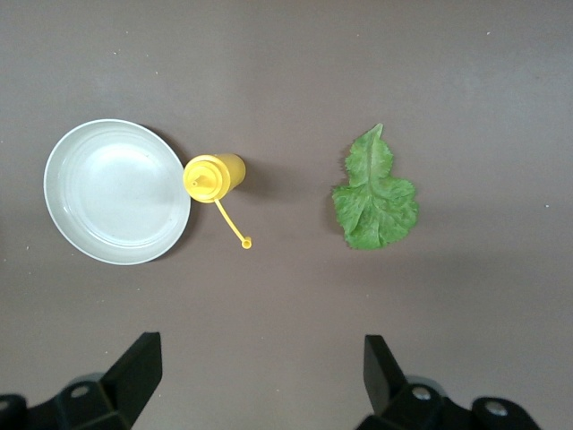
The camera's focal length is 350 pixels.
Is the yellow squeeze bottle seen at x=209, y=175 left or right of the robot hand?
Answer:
left
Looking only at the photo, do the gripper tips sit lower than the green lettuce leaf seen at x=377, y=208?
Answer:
yes
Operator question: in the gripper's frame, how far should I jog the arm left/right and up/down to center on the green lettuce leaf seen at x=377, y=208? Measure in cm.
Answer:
13.5 centimetres right / 3.5 centimetres up
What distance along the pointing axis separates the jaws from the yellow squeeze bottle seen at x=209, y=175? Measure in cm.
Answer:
17.9 centimetres
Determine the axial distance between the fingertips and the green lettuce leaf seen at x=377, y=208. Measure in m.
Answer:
0.316 metres
